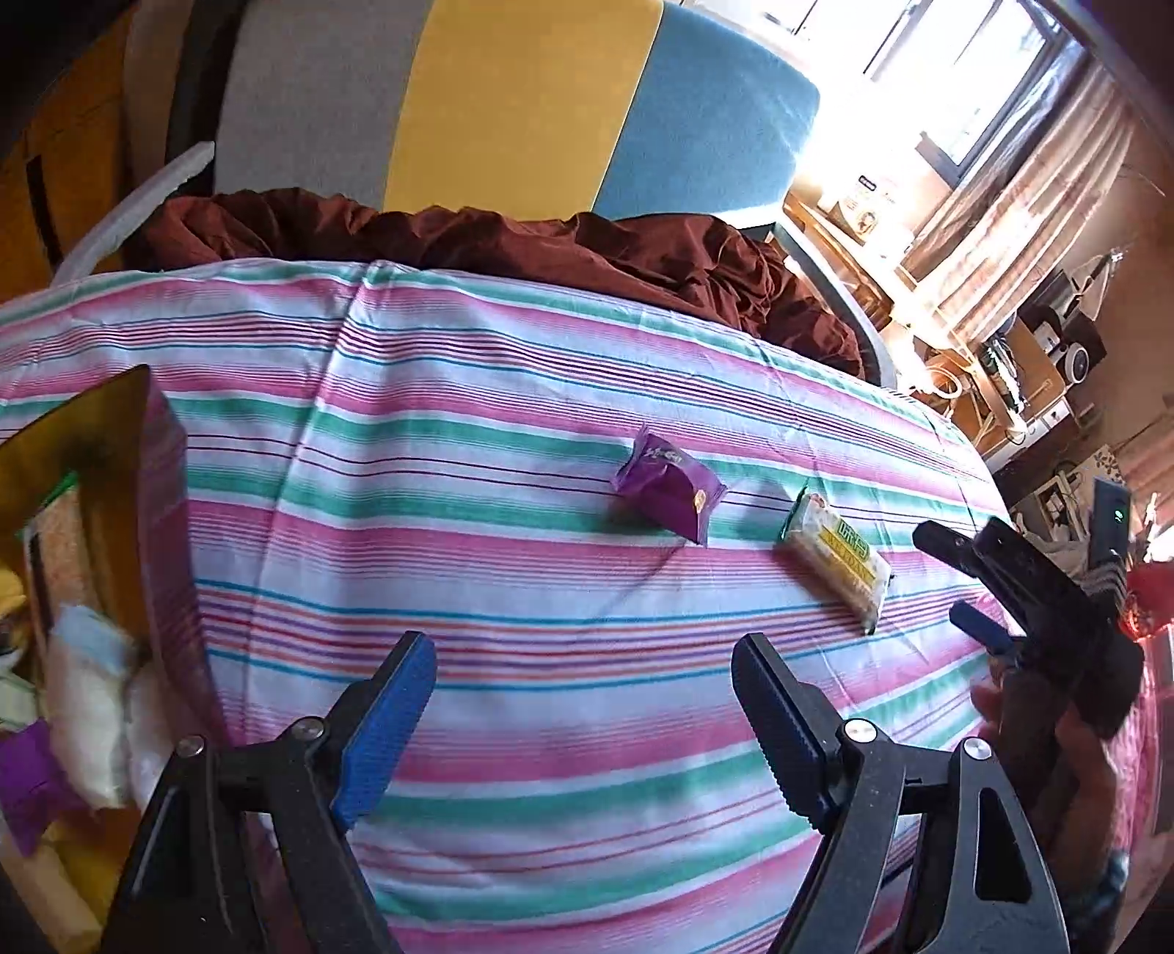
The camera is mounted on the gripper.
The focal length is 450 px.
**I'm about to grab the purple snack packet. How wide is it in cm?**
5.4

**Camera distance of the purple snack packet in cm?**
23.0

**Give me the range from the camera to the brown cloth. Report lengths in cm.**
30.6

